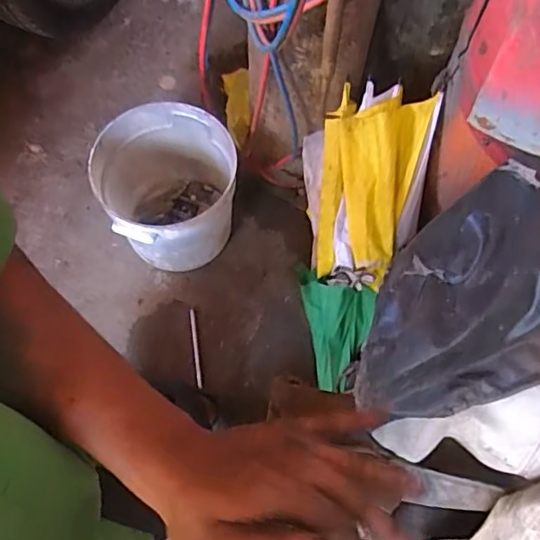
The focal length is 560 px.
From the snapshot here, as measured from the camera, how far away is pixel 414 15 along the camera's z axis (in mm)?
1123

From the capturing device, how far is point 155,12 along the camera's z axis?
5.838 feet

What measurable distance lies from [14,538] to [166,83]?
61.27 inches

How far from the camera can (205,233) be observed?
123.2 centimetres

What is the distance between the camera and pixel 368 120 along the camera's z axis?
111.8cm

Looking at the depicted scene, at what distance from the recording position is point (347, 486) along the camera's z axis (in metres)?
0.324

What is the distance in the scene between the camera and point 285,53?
3.569 feet

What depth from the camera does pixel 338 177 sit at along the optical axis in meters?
1.184

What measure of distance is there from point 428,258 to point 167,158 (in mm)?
829

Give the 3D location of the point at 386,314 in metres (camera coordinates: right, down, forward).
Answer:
(0.183, 0.070, 0.870)

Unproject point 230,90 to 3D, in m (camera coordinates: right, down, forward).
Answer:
(-0.114, -0.520, 1.611)

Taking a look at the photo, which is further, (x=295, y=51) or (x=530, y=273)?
(x=295, y=51)

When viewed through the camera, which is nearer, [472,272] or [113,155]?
[472,272]

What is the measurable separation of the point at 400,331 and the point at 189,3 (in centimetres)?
145.6

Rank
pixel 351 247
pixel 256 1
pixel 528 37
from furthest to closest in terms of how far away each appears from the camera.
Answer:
pixel 351 247 → pixel 256 1 → pixel 528 37

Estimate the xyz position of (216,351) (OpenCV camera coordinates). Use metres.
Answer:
(-0.129, 0.197, 1.349)

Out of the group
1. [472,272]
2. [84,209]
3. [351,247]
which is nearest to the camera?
[472,272]

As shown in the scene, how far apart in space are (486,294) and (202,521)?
518mm

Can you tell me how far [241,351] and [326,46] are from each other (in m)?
0.720

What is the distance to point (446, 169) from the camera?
40.61 inches

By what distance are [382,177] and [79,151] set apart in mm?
899

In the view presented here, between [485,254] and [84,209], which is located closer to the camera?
[485,254]

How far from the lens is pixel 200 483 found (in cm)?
30.7
